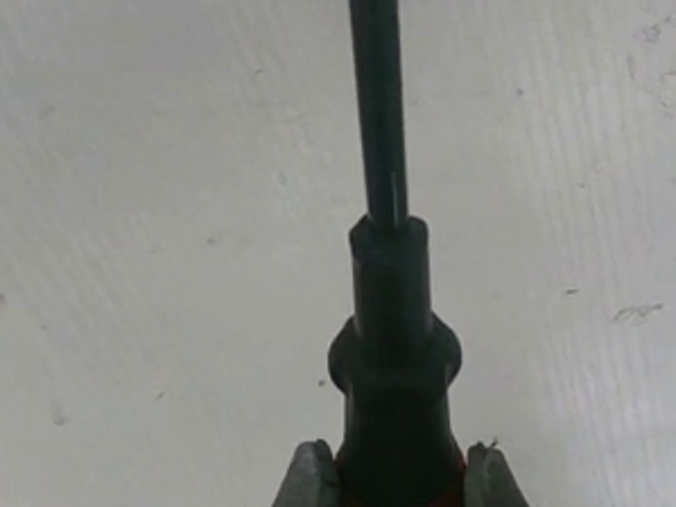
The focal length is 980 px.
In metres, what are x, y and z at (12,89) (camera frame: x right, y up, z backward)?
(-0.089, 0.044, -0.281)

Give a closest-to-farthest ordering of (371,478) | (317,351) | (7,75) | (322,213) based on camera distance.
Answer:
1. (371,478)
2. (7,75)
3. (322,213)
4. (317,351)

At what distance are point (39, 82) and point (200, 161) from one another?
48 mm

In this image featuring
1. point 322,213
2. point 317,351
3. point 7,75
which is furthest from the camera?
point 317,351

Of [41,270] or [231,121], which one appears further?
[41,270]

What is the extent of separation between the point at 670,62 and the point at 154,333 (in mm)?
179

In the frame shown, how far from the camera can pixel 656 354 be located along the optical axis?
325mm

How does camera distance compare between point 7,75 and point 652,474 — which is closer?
point 7,75

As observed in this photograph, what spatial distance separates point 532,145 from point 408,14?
0.054 metres

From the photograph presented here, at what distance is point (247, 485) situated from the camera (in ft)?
1.154

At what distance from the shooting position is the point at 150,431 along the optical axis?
0.339 metres

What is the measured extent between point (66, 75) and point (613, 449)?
0.222 m

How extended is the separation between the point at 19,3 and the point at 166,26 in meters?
0.038

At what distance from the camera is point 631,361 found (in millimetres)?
327

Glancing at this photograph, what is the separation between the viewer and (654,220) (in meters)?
0.301

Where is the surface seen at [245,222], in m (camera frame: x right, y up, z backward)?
(-0.027, 0.009, -0.301)

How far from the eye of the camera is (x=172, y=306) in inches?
12.39

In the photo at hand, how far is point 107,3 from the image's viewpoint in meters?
0.270

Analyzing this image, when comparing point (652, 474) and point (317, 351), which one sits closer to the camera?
point (317, 351)

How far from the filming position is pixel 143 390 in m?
0.331

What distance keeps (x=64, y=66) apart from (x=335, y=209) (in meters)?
0.085

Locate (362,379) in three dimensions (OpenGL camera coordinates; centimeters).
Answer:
(0.3, -1.7, -12.7)

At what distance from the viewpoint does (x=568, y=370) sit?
328 millimetres
